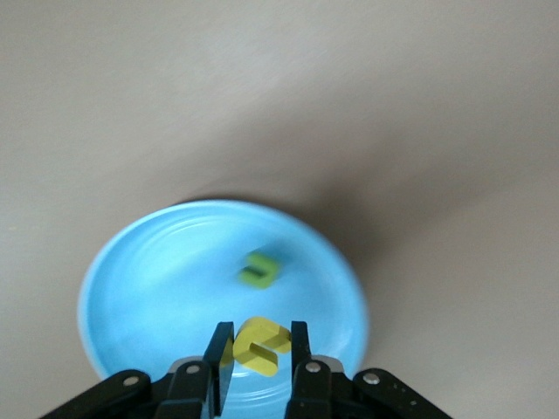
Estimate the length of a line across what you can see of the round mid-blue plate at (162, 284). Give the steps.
Physical span ≈ 18.4 cm
Edge pixels: (81, 292), (359, 287)
Apparent span = √((359 − 81)² + (292 − 287)²) = 278 px
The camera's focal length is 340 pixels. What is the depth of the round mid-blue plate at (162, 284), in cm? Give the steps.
Distance = focal length × physical span / apparent span = 340 × 18.4 / 278 = 22.5 cm
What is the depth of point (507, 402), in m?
0.286
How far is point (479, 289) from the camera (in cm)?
25.3
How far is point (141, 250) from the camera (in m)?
0.229
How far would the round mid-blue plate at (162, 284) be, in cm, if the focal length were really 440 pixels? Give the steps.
Distance = focal length × physical span / apparent span = 440 × 18.4 / 278 = 29.1 cm
